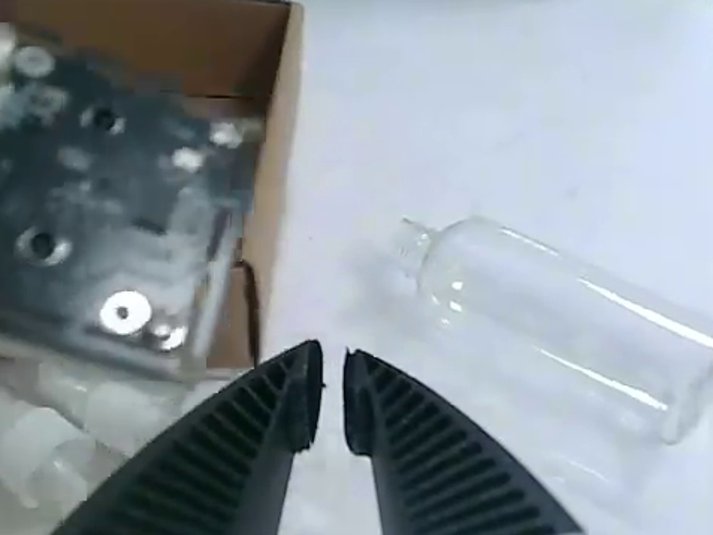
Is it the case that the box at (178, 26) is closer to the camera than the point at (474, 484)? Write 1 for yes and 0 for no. 0
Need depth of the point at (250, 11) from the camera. 34.7 centimeters.
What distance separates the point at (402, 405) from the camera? 11.8 centimeters.
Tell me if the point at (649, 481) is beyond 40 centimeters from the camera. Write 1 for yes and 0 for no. 0
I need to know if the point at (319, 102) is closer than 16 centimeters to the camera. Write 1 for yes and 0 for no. 0
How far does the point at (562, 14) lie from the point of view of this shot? 48.4 centimeters.
